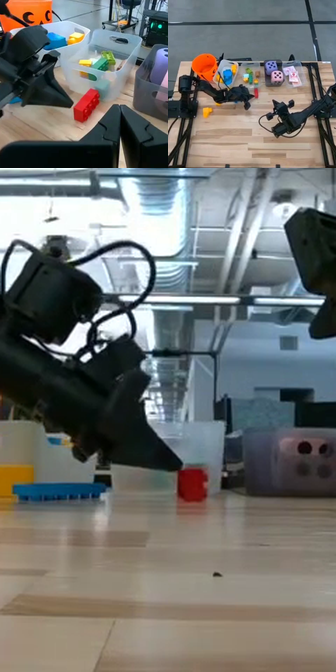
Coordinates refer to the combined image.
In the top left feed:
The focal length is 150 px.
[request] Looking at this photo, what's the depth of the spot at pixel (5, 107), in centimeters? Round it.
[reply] About 33 cm.
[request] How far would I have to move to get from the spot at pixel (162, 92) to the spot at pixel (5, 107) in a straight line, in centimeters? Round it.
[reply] It comes to 30 cm.
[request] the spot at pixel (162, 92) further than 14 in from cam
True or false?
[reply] false
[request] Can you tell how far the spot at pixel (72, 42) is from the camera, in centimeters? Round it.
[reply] The depth is 45 cm.
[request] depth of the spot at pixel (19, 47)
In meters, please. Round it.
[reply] Depth: 0.23 m.
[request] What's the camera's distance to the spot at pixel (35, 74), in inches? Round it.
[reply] It's 11 in away.
